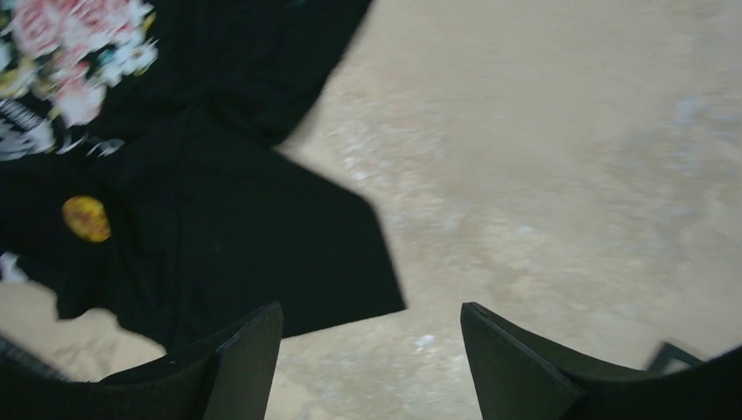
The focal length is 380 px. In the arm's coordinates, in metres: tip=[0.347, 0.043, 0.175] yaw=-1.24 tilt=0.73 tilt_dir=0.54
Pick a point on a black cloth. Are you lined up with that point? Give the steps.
Black cloth: pixel (241, 234)
Spot straight below the gripper: (409, 254)
Gap right in the image ≈ -0.146 m
Gap up in the image ≈ 0.015 m
Image right, in the arm's axes = (cos(yaw), sin(yaw)) = (cos(-1.24), sin(-1.24)) = (0.325, -0.946)
Image up, in the arm's axes = (-sin(yaw), cos(yaw)) = (0.946, 0.325)
Move = gap right × image right + gap up × image up = -0.146 × (0.325, -0.946) + 0.015 × (0.946, 0.325) = (-0.033, 0.143) m
New position = tip + move = (0.347, 0.043) + (-0.033, 0.143) = (0.314, 0.186) m
Length of the move = √((-0.033)² + 0.143²) = 0.147 m
Lined up (within 0.02 m)? 0.147 ≥ 0.02, so no
